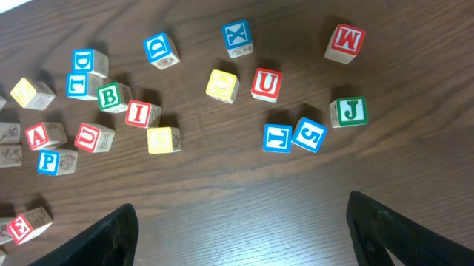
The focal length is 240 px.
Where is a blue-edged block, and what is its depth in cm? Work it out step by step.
Pixel: (277, 132)
Edges: (263, 137), (290, 139)
Size in pixels = √((290 − 263)² + (139 − 137)²) = 27 px
True size ≈ 2.9 cm
Depth = focal length × true size / size in pixels = 240 × 2.9 / 27 = 25.8 cm
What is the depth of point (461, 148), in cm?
26.7
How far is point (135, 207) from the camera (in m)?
0.32
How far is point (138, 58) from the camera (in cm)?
32.5
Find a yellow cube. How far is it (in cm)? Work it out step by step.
Pixel: (223, 85)
Edges: (209, 82), (237, 90)
Size in pixels = √((237 − 209)² + (90 − 82)²) = 29 px
True size ≈ 3.3 cm
Depth = focal length × true size / size in pixels = 240 × 3.3 / 29 = 27.3 cm
